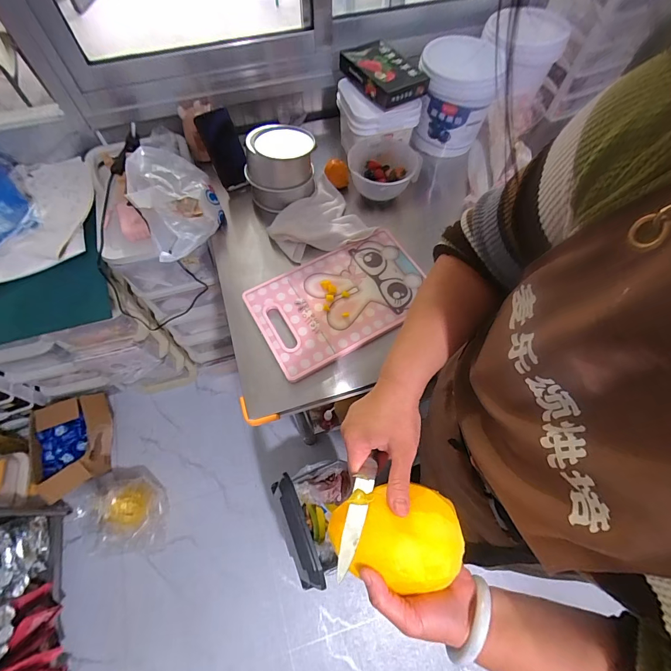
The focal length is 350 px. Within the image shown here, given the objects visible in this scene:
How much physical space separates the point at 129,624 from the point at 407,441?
1236 millimetres

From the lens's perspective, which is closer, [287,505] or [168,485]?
[287,505]

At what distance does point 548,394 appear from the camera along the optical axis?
28.6 cm

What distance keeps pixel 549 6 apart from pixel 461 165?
44.3cm

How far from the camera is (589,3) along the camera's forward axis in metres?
0.816

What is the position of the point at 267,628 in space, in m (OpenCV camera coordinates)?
(-0.201, 0.872, 1.047)

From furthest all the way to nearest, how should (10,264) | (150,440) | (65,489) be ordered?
(150,440) > (65,489) > (10,264)

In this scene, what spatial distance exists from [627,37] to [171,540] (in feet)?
6.288

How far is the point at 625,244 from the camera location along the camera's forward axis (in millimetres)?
224

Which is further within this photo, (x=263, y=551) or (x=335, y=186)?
(x=263, y=551)

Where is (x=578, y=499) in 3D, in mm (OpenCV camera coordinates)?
(174, 117, 251)

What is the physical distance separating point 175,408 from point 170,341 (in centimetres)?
33.5

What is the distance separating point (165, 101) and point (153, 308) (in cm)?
52.5

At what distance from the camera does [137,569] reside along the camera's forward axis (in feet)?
3.635

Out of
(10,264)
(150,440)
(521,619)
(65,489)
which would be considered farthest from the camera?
(150,440)

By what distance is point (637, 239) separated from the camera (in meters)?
0.217

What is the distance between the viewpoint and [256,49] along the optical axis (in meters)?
0.810

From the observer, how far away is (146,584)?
1096 mm

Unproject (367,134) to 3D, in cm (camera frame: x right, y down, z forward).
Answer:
(7.2, -45.3, 79.4)

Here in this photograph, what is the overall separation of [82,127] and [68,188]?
0.155 metres

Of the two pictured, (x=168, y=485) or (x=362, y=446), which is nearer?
(x=362, y=446)

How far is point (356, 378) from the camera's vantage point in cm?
66.0

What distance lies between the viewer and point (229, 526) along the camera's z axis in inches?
46.86
